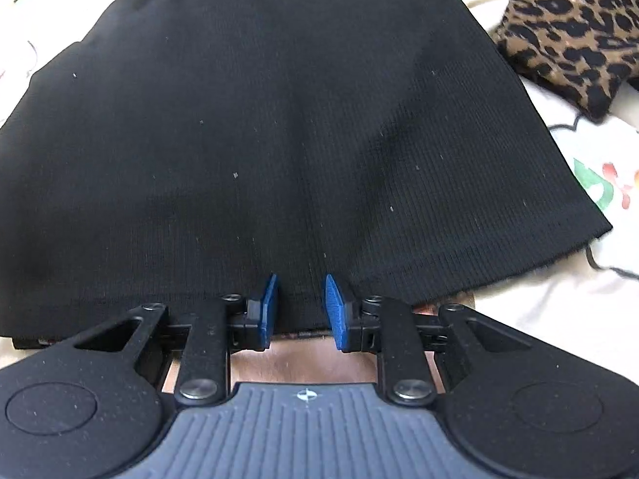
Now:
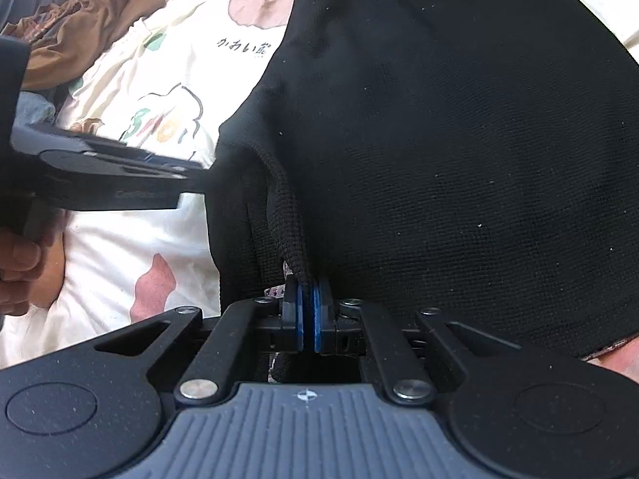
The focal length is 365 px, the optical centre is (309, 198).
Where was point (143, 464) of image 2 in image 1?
on the gripper
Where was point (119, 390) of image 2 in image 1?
on the gripper
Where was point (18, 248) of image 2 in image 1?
out of view
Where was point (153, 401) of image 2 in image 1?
on the gripper
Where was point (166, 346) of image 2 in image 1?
on the gripper
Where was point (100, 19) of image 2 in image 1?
out of view
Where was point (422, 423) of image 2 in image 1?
on the gripper
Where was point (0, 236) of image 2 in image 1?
out of view
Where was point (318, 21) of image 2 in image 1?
out of view
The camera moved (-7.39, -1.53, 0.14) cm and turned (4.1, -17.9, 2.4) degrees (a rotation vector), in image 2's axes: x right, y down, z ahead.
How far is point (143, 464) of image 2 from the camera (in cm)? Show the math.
Same point in image 1: it moves with the camera, so can't triangulate
Estimated depth ≈ 3.7 cm
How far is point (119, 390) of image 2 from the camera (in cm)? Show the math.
Same point in image 1: it moves with the camera, so can't triangulate
Estimated depth ≈ 5.1 cm
